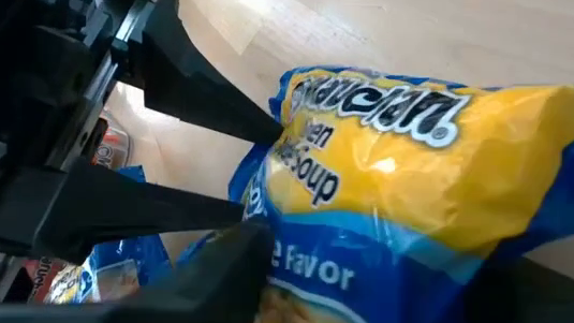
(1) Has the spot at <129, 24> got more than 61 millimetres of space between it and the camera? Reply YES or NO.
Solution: YES
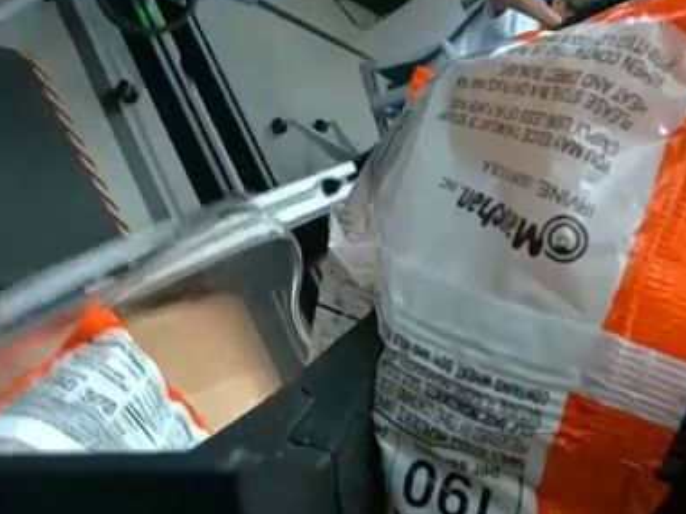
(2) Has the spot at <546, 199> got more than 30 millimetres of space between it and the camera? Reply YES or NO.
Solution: YES
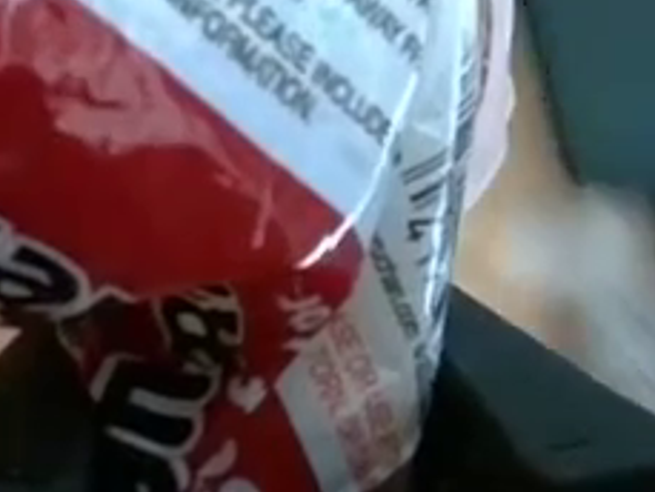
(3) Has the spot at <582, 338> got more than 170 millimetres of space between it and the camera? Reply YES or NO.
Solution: YES
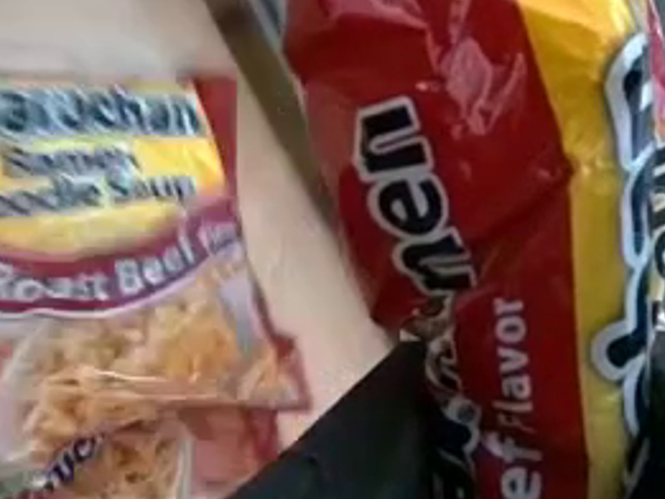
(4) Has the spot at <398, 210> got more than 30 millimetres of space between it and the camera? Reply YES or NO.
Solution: YES
